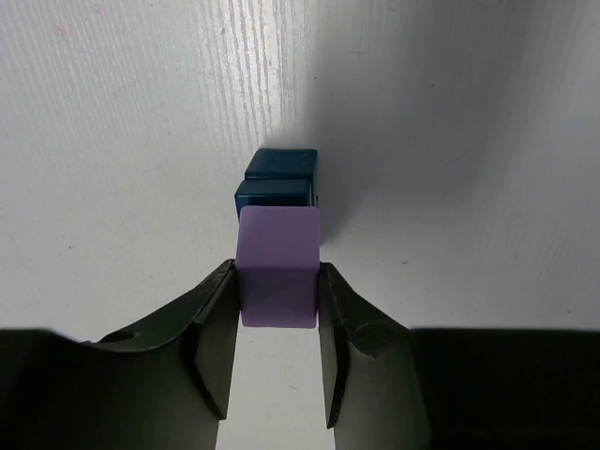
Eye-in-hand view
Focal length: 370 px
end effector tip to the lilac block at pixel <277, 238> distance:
1.7 cm.
